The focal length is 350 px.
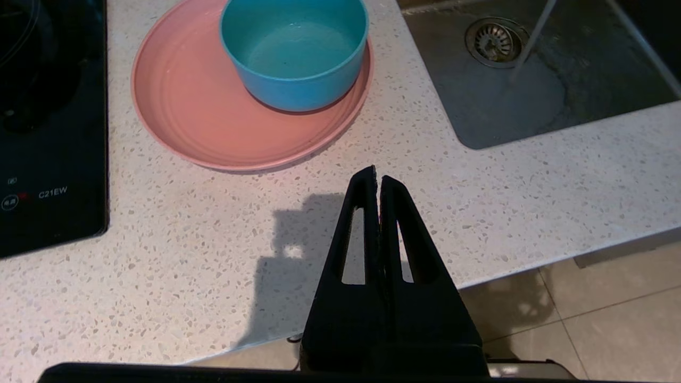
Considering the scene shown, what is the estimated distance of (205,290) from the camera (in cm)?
24.6

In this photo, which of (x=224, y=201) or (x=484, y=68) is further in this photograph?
(x=484, y=68)

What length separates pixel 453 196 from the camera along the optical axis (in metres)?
0.271

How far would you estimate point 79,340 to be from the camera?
0.237m

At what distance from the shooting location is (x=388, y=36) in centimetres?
33.6

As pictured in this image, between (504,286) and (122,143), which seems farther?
(504,286)

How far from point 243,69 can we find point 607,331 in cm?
122.7

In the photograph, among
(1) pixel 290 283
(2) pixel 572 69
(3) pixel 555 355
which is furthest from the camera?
(3) pixel 555 355

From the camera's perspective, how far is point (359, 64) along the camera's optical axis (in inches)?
10.75

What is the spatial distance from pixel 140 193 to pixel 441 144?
9.73 inches

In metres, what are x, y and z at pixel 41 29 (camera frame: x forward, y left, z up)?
(0.333, 0.293, 0.162)

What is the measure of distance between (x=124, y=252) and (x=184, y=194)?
0.198ft

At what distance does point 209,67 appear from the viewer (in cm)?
31.0

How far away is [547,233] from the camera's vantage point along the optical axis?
0.850 ft

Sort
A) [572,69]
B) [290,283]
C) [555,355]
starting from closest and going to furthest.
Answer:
[290,283] → [572,69] → [555,355]

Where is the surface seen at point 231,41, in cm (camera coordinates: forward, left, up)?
(27.2, 8.9, 12.2)

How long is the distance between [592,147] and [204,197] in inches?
12.54

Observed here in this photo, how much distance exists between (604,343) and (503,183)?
103.7 centimetres

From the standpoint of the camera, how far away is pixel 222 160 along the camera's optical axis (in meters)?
0.274

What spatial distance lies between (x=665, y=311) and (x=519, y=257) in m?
1.166

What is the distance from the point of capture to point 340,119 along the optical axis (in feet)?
0.931

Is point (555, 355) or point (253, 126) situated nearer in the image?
point (253, 126)

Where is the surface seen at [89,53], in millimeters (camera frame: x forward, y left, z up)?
(323, 240, 135)
